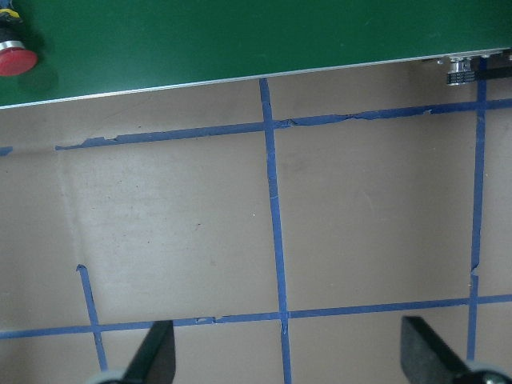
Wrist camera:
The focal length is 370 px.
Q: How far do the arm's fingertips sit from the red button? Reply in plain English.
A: About 33 cm.
